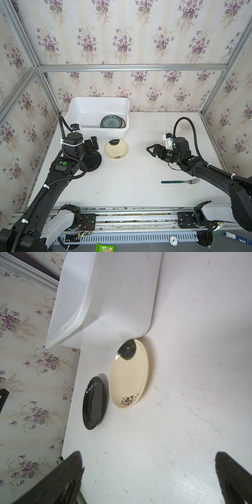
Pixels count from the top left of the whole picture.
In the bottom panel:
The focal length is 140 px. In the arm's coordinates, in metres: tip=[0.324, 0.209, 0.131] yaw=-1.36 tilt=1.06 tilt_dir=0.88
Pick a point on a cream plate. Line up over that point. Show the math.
Cream plate: pixel (128, 377)
Where the gripper would land: (220, 441)
Offset right in the image ≈ -0.190 m
Offset up in the image ≈ 0.118 m
Image right, in the arm's axes = (cos(yaw), sin(yaw)) = (cos(-1.36), sin(-1.36)) = (0.209, -0.978)
Image up, in the arm's axes = (-sin(yaw), cos(yaw)) = (0.978, 0.209)
Move = offset right × image right + offset up × image up = -0.190 × (0.209, -0.978) + 0.118 × (0.978, 0.209) = (0.076, 0.210) m
Target = tip + move = (0.324, 0.209) + (0.076, 0.210) = (0.400, 0.419) m
Length of the move = √(0.076² + 0.210²) = 0.223 m
Lined up already (within 0.02 m)? 0.223 ≥ 0.02, so no
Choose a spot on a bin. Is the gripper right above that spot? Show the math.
Bin: pixel (117, 296)
Where the gripper would land: (220, 441)
Offset right in the image ≈ -0.097 m
Offset up in the image ≈ 0.212 m
Image right, in the arm's axes = (cos(yaw), sin(yaw)) = (cos(-1.36), sin(-1.36)) = (0.209, -0.978)
Image up, in the arm's axes = (-sin(yaw), cos(yaw)) = (0.978, 0.209)
Move = offset right × image right + offset up × image up = -0.097 × (0.209, -0.978) + 0.212 × (0.978, 0.209) = (0.187, 0.139) m
Target = tip + move = (0.324, 0.209) + (0.187, 0.139) = (0.511, 0.348) m
Length of the move = √(0.187² + 0.139²) = 0.233 m
Lined up (within 0.02 m)? 0.233 ≥ 0.02, so no
